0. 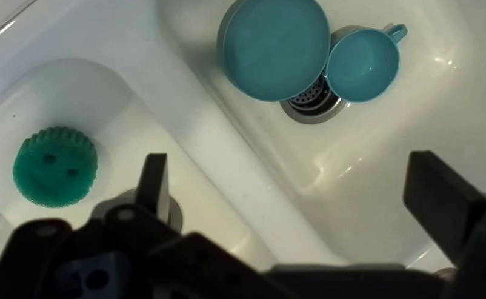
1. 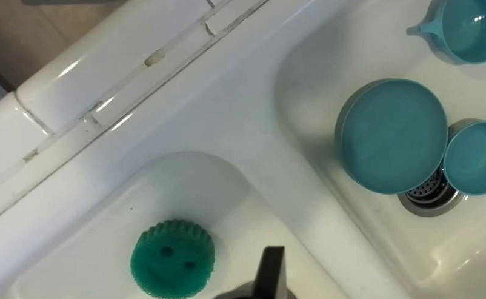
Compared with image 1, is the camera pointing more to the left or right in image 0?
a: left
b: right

b

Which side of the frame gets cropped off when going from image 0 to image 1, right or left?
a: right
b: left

a

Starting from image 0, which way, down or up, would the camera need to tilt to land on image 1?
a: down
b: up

b

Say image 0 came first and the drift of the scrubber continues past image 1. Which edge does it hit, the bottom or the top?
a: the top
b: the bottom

b

